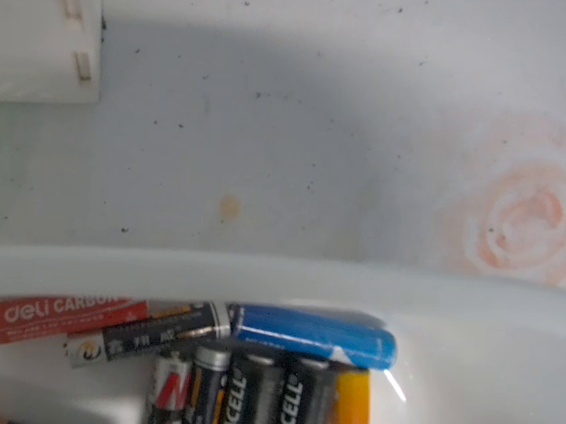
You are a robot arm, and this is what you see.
Input: How far is the point at 254,421 from me, looking through this camera (centimetres)? Digits only.
Output: 11.3
Input: Let me know the depth of the point at 194,189. Measure in centimetres. Digits only.
Output: 11.6
Input: What's the camera depth reading for the point at 130,191 (centimetres)? Digits only.
Output: 10.9
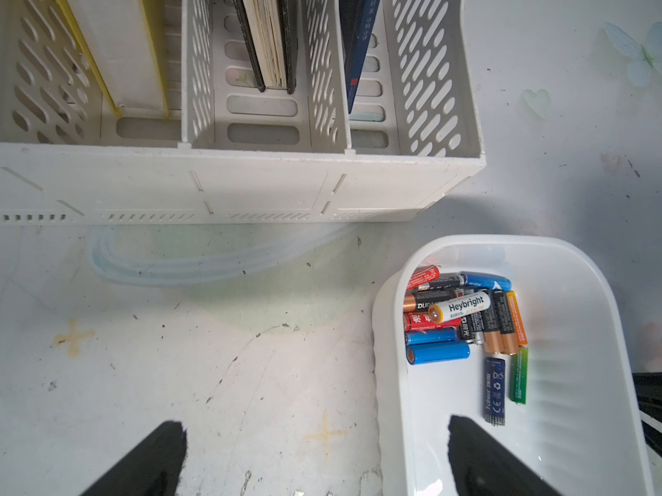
Input: How far is the point at 458,51 from me, looking through this camera (centimetres)? Digits only.
Output: 18.2
Input: Let me know the depth of the point at 547,187. Measure in centimetres. Digits only.
Output: 29.3
Input: What's the camera depth reading for the point at 12,112 (centimetres)? Digits only.
Output: 12.7
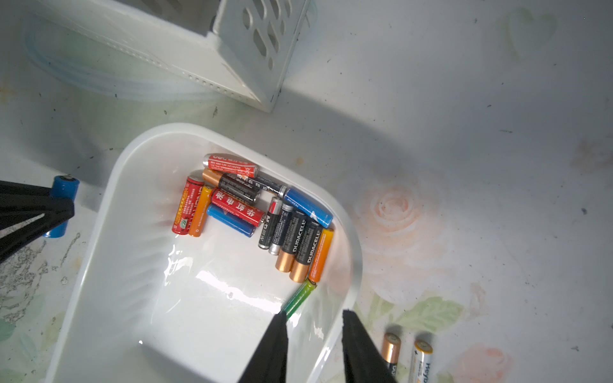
Input: How far is the point at 207,101 from me, looking through this camera (centimetres)? Digits only.
Output: 19.6
Input: Let me know the depth of the point at 310,100. Measure in centimetres. Digits only.
Output: 18.4
Input: What's the camera depth reading for the point at 198,252 (centimetres)? Digits only.
Output: 20.1
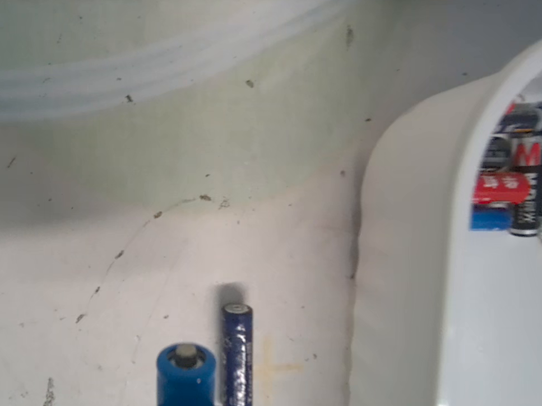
Input: How far is the point at 266,49 from me, looking through this camera (centimetres)? Digits only.
Output: 15.8
Input: Let me know the depth of the point at 316,283. Measure in centimetres. Digits only.
Output: 18.0
Input: What's the camera depth reading for the point at 444,381 (centimetres)? Digits only.
Output: 12.3
